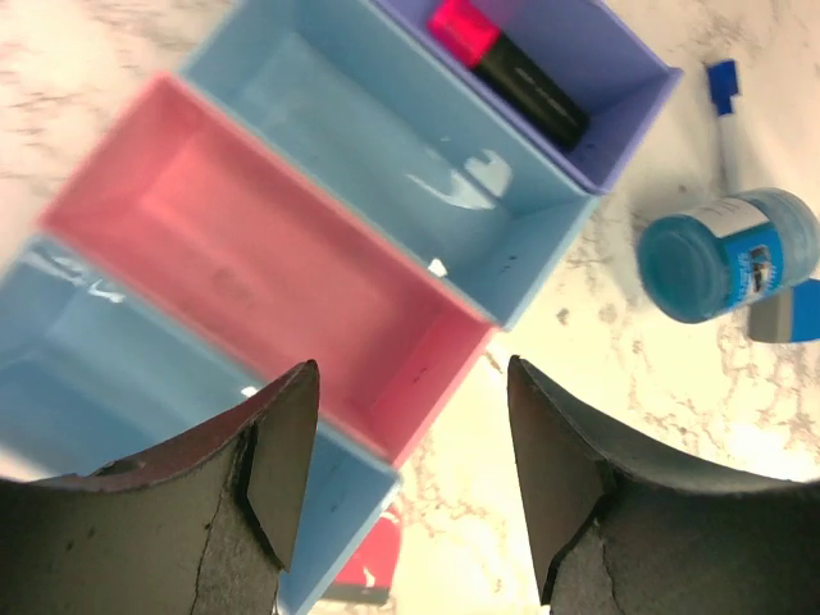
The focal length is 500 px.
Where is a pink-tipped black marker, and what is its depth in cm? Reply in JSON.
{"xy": [459, 26], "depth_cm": 26.7}
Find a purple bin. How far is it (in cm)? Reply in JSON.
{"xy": [577, 39], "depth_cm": 25.1}
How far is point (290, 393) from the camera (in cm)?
11.6
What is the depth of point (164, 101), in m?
0.20
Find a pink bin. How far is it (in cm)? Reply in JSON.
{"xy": [181, 205], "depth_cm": 25.0}
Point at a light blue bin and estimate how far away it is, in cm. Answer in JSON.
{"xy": [340, 90], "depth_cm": 26.7}
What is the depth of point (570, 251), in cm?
30.8
